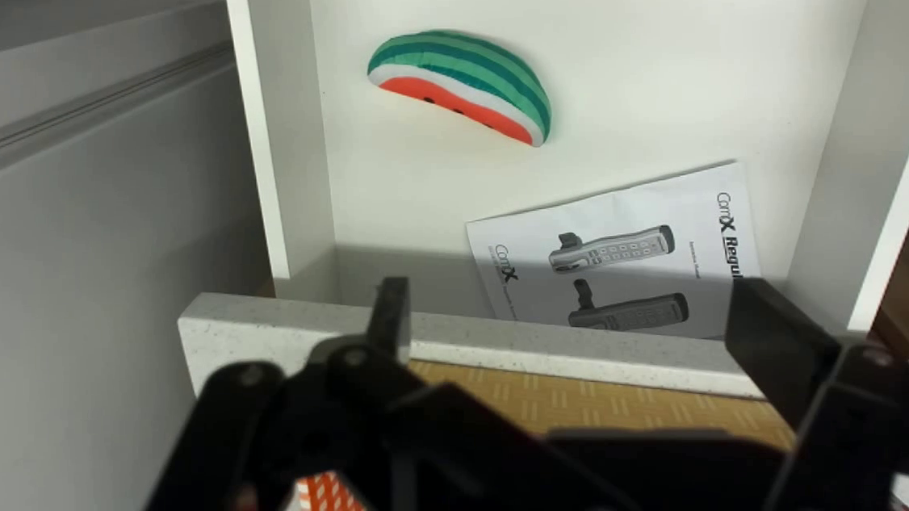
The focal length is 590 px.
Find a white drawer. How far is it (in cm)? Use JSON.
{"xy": [660, 50], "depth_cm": 39.6}
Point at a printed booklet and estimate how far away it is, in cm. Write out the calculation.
Position in the image: (618, 252)
Endpoints: (491, 304), (754, 243)
Apparent span = √((754 − 491)² + (304 − 243)²) = 270 px
Actual span ≈ 20.9 cm
Distance from the camera = focal length × actual span ÷ apparent span = 590 × 20.9 ÷ 270 = 45.7 cm
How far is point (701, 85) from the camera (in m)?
0.401
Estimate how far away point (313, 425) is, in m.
0.113
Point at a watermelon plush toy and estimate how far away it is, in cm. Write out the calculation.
Position in the image: (462, 83)
Endpoints: (382, 44), (551, 109)
Apparent span = √((551 − 382)² + (109 − 44)²) = 181 px
Actual span ≈ 12.7 cm
Distance from the camera = focal length × actual span ÷ apparent span = 590 × 12.7 ÷ 181 = 41.4 cm
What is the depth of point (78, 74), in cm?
38.7
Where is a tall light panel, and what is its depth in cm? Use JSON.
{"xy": [79, 292], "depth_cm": 40.0}
